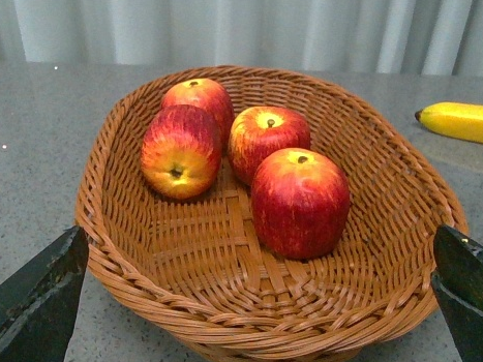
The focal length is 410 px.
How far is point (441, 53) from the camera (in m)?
0.646
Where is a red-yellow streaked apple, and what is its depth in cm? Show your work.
Pixel: (264, 129)
Edge pixels: (229, 158), (301, 113)
Size in pixels = sqrt((301 - 229)^2 + (158 - 113)^2) = 85 px
Real size: about 7.1 cm
Depth = focal length * real size / size in pixels = 410 * 7.1 / 85 = 34.2 cm
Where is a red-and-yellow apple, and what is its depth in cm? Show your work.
Pixel: (301, 193)
Edge pixels: (300, 149), (300, 258)
Size in pixels = 258 - 149 = 109 px
Real size: about 7.3 cm
Depth = focal length * real size / size in pixels = 410 * 7.3 / 109 = 27.5 cm
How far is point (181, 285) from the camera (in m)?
0.260
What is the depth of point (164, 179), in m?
0.322
